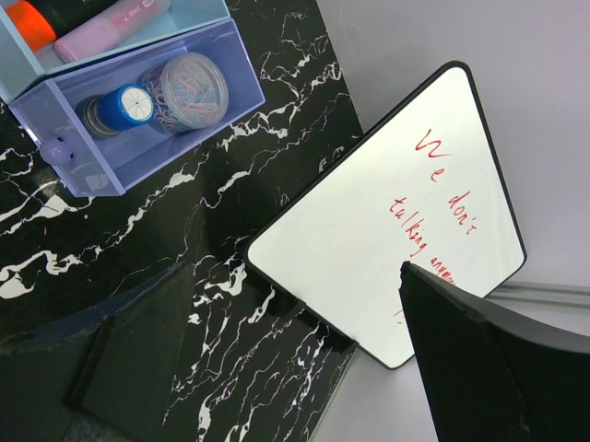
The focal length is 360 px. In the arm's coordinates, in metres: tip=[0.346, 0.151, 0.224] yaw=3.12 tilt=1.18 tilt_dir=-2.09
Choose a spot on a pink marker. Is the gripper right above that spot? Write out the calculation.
Pink marker: pixel (105, 31)
Spot straight below the gripper: (93, 263)
Gap right in the picture ≈ -0.010 m (measured parallel to the ground, though from here the point appears right of the landing spot)
Gap up in the picture ≈ 0.177 m
Picture right, in the arm's axes = (cos(yaw), sin(yaw)) = (cos(3.12), sin(3.12)) = (-1.000, 0.022)
Picture up, in the arm's axes = (-sin(yaw), cos(yaw)) = (-0.022, -1.000)
Move = gap right × picture right + gap up × picture up = -0.010 × (-1.000, 0.022) + 0.177 × (-0.022, -1.000) = (0.006, -0.177) m
Target = tip + move = (0.346, 0.151) + (0.006, -0.177) = (0.352, -0.026) m
Length of the move = √(0.006² + (-0.177)²) = 0.177 m
Lined up (within 0.02 m)? 0.177 ≥ 0.02, so no
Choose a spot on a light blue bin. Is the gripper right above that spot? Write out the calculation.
Light blue bin: pixel (105, 168)
Spot straight below the gripper: (93, 263)
Gap right in the picture ≈ -0.024 m (measured parallel to the ground, though from here the point appears right of the landing spot)
Gap up in the picture ≈ 0.060 m
Picture right, in the arm's axes = (cos(yaw), sin(yaw)) = (cos(3.12), sin(3.12)) = (-1.000, 0.022)
Picture up, in the arm's axes = (-sin(yaw), cos(yaw)) = (-0.022, -1.000)
Move = gap right × picture right + gap up × picture up = -0.024 × (-1.000, 0.022) + 0.060 × (-0.022, -1.000) = (0.023, -0.061) m
Target = tip + move = (0.346, 0.151) + (0.023, -0.061) = (0.369, 0.090) m
Length of the move = √(0.023² + (-0.061)²) = 0.065 m
Lined up (within 0.02 m)? 0.065 ≥ 0.02, so no
